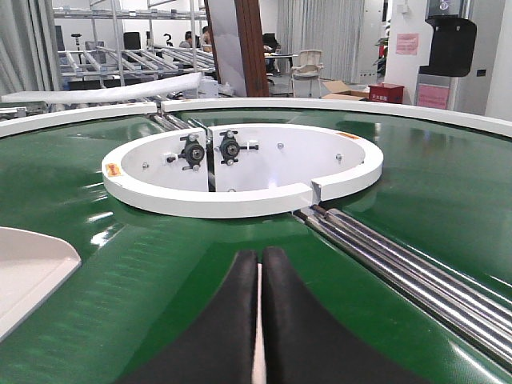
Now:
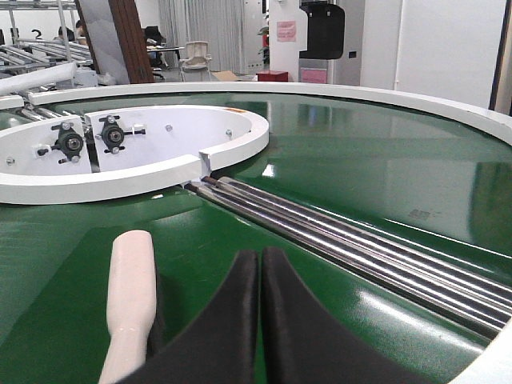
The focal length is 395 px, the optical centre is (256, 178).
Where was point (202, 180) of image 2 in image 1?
[310, 208]
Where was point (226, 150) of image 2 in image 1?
[337, 181]
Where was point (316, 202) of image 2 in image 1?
[426, 249]
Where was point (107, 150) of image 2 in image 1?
[223, 162]
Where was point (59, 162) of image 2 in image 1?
[183, 168]
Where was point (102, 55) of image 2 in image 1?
[224, 66]
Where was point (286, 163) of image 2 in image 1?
[397, 201]
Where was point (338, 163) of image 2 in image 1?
[457, 208]
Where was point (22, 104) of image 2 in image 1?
[155, 110]
